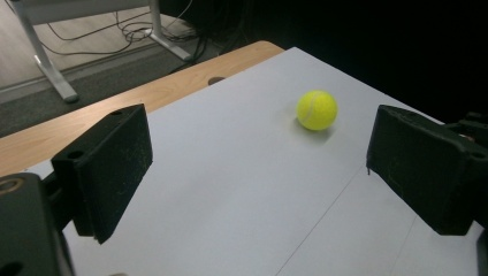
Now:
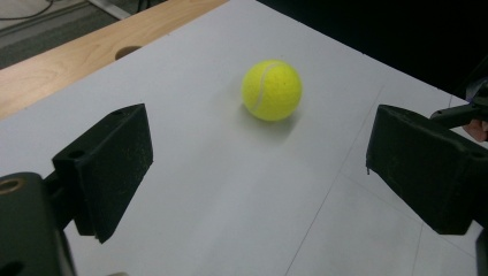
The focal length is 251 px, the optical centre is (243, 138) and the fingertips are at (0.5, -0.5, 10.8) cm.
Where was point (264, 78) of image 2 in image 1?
[313, 100]
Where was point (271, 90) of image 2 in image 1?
[317, 108]
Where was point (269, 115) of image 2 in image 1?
[314, 125]
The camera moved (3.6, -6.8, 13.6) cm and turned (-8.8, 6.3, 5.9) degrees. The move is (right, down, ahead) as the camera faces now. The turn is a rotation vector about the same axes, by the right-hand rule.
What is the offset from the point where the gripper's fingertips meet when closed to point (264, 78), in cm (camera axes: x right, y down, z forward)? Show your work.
Same point in image 1: (313, 100)
Lens distortion: small
With the camera's turn undone = (313, 100) rotated by (8.8, -6.3, -5.9) degrees = (280, 55)
Parallax in y = 55 - 78 = -23 px
Pixels from centre = 55 - 138 = -83 px
Depth = (focal length · move down - pixels from centre · move ahead) / parallax = (251 · (-6.8) - (-83) · 13.6) / (-23) = (-1706.8 - (-1128.8)) / (-23) = -578 / (-23) = 25.1 cm
Right of the camera = (x - centre x) · depth / focal length = (264 - 243) · 25.1 / 251 = 2.1 cm
Down from the camera = (y - centre y) · depth / focal length = (78 - 138) · 25.1 / 251 = -6.0 cm
Offset = (right, down, depth) - fingertips = (2.1, -6.0, 25.1) - (0.5, -0.5, 10.8) = (1.6, -5.5, 14.3) cm
Between the fingers? no
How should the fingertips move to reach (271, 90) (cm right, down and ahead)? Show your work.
Same point in image 1: (317, 108)
Lens distortion: small
With the camera's turn undone = (317, 108) rotated by (8.8, -6.3, -5.9) degrees = (284, 63)
Parallax in y = 63 - 90 = -27 px
Pixels from centre = 63 - 138 = -75 px
Depth = (focal length · move down - pixels from centre · move ahead) / parallax = (251 · (-6.8) - (-75) · 13.6) / (-27) = (-1706.8 - (-1020)) / (-27) = -686.8 / (-27) = 25.4 cm
Right of the camera = (x - centre x) · depth / focal length = (271 - 243) · 25.4 / 251 = 2.8 cm
Down from the camera = (y - centre y) · depth / focal length = (90 - 138) · 25.4 / 251 = -4.9 cm
Offset = (right, down, depth) - fingertips = (2.8, -4.9, 25.4) - (0.5, -0.5, 10.8) = (2.3, -4.4, 14.6) cm
Between the fingers? no
